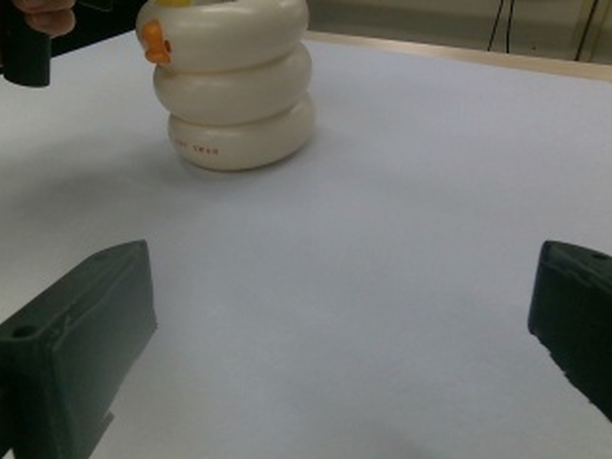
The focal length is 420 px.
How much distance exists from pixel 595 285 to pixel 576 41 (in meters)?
1.501

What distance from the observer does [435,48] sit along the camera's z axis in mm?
491

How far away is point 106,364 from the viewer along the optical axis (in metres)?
0.070

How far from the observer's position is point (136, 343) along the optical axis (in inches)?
3.17

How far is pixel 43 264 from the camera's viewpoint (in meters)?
0.217

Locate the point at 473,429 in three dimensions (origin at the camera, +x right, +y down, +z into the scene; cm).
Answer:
(5.4, 6.5, 13.5)

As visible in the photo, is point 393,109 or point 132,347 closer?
point 132,347

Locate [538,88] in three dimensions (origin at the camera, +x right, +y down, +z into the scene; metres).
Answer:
(0.184, -0.111, 0.328)

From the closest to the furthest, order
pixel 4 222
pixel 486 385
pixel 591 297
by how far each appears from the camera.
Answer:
pixel 591 297 < pixel 486 385 < pixel 4 222

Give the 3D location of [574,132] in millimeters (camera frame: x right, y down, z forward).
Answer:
(177, -64, 274)

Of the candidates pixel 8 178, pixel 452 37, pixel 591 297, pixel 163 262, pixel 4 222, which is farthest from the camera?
pixel 452 37

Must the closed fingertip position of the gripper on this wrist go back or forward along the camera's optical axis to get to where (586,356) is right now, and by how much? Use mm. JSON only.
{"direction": "back", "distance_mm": 35}

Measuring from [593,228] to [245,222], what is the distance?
17.6 centimetres

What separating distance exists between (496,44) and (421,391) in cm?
146.4

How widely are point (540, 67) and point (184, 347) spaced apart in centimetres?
43.1

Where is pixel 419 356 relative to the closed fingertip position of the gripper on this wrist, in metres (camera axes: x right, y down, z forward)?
(0.035, 0.042, 0.045)

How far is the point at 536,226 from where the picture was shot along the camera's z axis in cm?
20.7

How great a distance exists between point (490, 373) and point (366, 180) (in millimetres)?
135

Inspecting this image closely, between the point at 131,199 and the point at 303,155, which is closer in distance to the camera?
the point at 131,199

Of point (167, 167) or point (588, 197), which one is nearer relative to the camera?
point (588, 197)

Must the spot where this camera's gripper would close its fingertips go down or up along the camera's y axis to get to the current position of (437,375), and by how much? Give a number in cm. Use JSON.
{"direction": "down", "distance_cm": 4.7}

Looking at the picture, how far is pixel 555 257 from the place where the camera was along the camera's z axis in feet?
0.271

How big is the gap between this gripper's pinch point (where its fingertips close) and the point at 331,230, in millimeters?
106

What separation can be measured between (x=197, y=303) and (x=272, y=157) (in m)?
0.115

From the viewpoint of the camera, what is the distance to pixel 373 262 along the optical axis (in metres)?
0.197

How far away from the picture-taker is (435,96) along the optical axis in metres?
0.335

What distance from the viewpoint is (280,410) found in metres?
0.145
